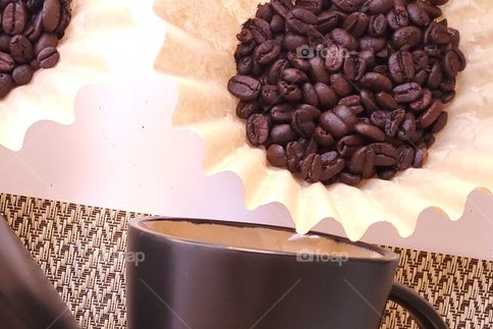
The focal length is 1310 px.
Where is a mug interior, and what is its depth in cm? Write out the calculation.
Pixel: (259, 238)
Endpoints: (137, 224), (391, 255)
Size in the image = √((391 - 137)² + (255 - 224)²) = 256 px
Actual size ≈ 9.4 cm
Depth = focal length · actual size / size in the image = 1310 · 9.4 / 256 = 48.1 cm
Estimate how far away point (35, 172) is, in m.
0.52
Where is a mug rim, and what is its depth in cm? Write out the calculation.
Pixel: (256, 225)
Endpoints: (129, 225), (396, 254)
Size in the image = √((396 - 129)² + (254 - 225)²) = 269 px
Actual size ≈ 9.0 cm
Depth = focal length · actual size / size in the image = 1310 · 9.0 / 269 = 43.8 cm
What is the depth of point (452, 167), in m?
0.49
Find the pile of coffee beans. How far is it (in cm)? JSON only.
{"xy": [346, 72], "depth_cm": 48.9}
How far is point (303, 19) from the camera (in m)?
0.49
